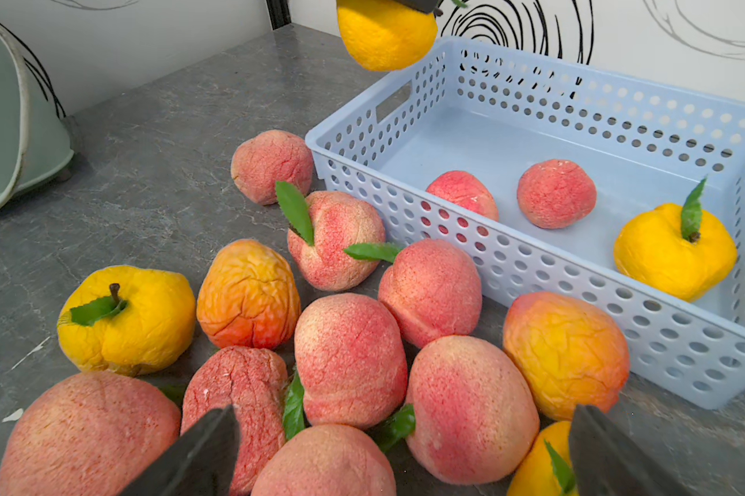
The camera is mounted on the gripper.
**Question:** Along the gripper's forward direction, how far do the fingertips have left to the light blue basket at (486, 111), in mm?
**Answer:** 417 mm

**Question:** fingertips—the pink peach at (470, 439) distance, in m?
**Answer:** 0.10 m

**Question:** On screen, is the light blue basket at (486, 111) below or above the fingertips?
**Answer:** above

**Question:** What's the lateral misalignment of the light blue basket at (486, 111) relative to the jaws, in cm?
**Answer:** 10 cm right

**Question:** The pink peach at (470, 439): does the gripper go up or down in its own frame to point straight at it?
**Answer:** down

